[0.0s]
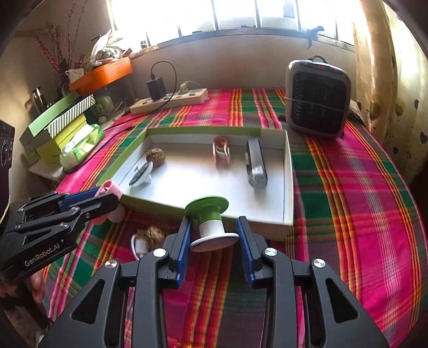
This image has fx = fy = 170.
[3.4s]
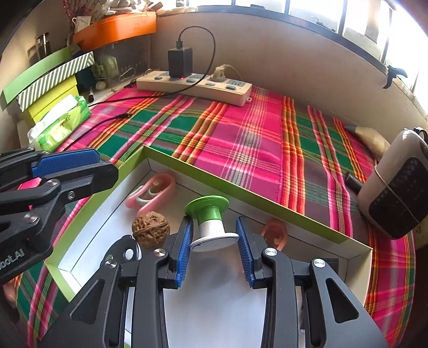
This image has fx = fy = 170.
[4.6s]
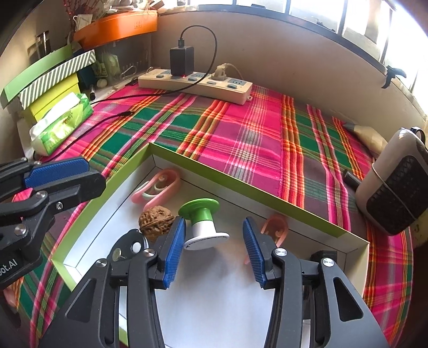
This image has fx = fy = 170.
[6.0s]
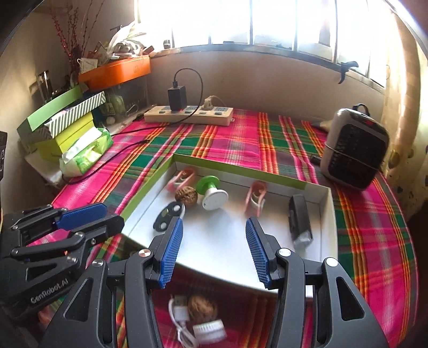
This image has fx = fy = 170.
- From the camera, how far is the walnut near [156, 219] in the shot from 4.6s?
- 11.5 centimetres, roughly.
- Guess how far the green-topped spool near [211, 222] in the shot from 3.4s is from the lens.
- About 10.6 centimetres from the camera.
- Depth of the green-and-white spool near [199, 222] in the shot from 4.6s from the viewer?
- Close to 11.5 centimetres.
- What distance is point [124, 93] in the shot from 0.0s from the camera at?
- Close to 53.5 centimetres.
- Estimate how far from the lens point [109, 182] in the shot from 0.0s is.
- Around 14.7 centimetres.
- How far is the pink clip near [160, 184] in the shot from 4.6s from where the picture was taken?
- About 14.5 centimetres.
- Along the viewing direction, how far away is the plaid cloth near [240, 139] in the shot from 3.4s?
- The plaid cloth near [240, 139] in the shot from 3.4s sits about 20.9 centimetres away.
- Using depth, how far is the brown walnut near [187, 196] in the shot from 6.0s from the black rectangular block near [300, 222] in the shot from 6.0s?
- Roughly 14.0 centimetres.
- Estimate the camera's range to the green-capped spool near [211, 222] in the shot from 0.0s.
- It's about 10.6 centimetres away.
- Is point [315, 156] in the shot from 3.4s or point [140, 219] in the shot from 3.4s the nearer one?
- Point [140, 219] in the shot from 3.4s is closest.
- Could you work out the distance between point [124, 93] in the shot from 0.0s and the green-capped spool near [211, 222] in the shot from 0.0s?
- The distance is about 67.7 centimetres.
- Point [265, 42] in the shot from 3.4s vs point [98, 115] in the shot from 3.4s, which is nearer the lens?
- Point [98, 115] in the shot from 3.4s, by the look of it.
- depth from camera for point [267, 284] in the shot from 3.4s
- I'd say 6.5 centimetres.
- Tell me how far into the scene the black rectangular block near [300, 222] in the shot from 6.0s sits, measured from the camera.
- The camera is 16.3 centimetres from the black rectangular block near [300, 222] in the shot from 6.0s.
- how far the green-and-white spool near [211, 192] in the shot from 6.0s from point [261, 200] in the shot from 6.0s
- About 6.4 centimetres.
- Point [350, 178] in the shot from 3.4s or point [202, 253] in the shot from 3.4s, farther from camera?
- Point [350, 178] in the shot from 3.4s is more distant.
